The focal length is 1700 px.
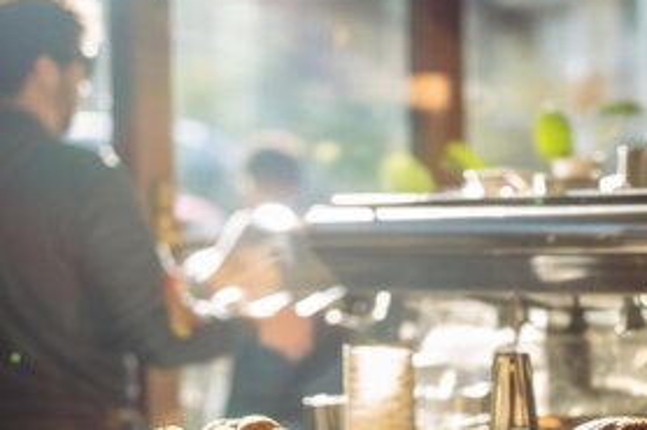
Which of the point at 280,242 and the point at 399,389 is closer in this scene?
the point at 399,389

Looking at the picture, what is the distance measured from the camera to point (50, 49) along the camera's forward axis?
11.3ft

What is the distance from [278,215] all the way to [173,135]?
2.89ft

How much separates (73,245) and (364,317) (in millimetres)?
606

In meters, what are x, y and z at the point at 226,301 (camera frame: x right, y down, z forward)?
(-0.22, 0.19, 3.80)

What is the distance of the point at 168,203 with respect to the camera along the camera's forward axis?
180 inches

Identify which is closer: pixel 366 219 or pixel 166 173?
pixel 366 219

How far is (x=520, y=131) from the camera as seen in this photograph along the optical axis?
5388mm

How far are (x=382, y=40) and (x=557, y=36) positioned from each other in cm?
67

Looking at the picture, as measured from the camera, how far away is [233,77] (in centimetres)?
481

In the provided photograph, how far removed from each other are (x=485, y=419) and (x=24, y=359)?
36.6 inches

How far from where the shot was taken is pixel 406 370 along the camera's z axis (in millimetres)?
2575

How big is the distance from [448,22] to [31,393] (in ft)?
7.37

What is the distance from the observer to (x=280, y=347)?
13.1ft

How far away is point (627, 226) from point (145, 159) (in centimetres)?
206

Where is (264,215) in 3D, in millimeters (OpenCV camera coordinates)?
(-132, 0, 3799)

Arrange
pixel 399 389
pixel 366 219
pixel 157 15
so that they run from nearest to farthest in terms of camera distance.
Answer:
pixel 399 389 < pixel 366 219 < pixel 157 15

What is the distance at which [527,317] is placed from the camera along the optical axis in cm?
314

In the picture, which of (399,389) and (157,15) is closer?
(399,389)

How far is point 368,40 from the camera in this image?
16.8 feet

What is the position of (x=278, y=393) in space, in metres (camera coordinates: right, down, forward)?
(-0.11, 0.44, 4.14)

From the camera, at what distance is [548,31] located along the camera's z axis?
17.9 feet

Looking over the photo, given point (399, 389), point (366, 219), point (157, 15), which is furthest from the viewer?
point (157, 15)
